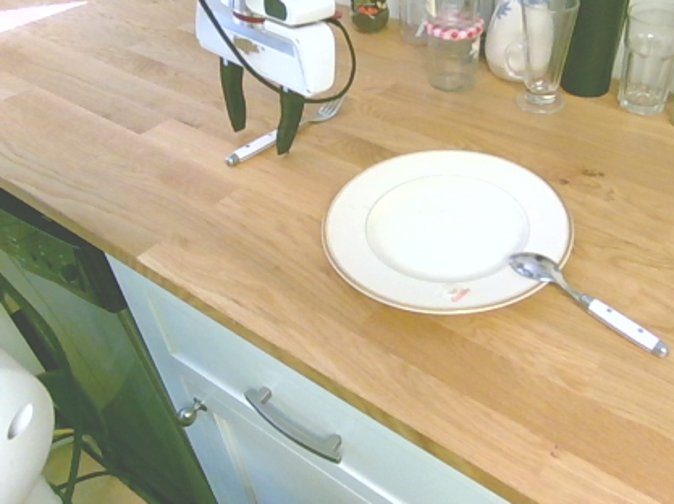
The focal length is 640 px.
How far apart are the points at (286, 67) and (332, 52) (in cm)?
5.2
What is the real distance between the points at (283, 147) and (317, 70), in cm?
12.4
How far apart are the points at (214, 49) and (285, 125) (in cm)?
12.9
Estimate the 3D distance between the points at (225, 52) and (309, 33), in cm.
14.2
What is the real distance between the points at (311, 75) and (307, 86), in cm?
1.4
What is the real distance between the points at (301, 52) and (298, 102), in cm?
8.4
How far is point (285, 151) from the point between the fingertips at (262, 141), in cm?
4.9
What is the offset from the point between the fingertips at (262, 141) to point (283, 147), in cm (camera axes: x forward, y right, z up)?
-3.7, 3.5, -1.1
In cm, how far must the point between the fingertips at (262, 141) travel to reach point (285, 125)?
7.1
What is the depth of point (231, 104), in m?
0.80
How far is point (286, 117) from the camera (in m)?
0.74
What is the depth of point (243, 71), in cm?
78.5
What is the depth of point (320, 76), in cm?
69.3
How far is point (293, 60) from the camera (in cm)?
68.9
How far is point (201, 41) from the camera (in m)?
0.77
